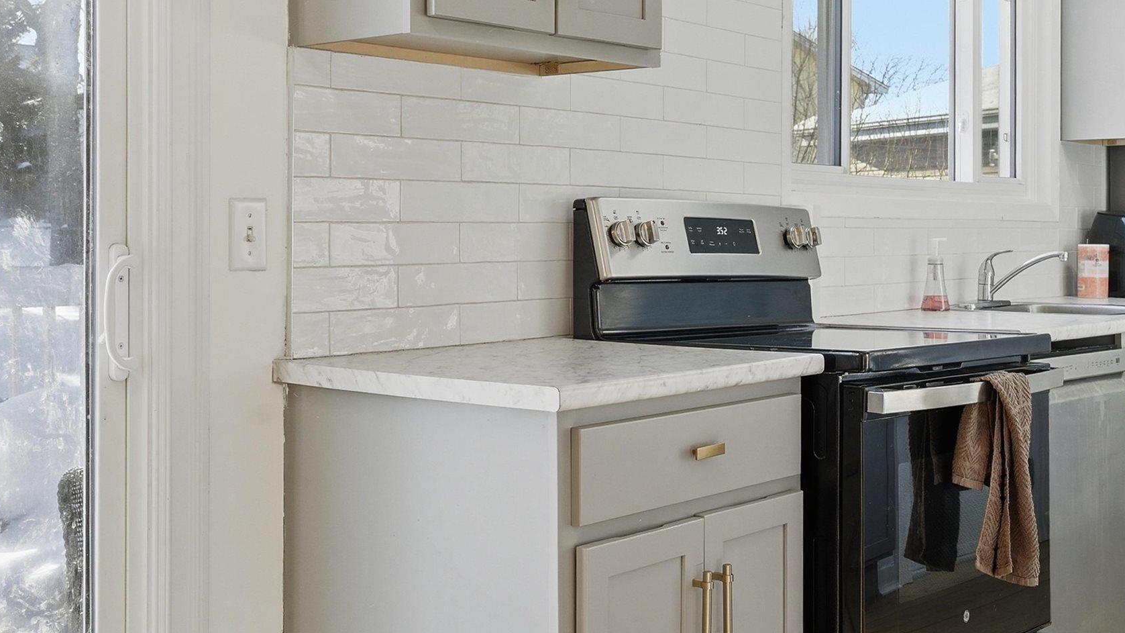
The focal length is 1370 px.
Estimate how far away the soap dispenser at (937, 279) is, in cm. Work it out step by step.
Opposite edges: (935, 238), (935, 311)
Physical size ≈ 20.2 cm
Apparent size = 311 - 238 = 73 px
Distance = focal length · physical size / apparent size = 1370 · 20.2 / 73 = 379.1 cm
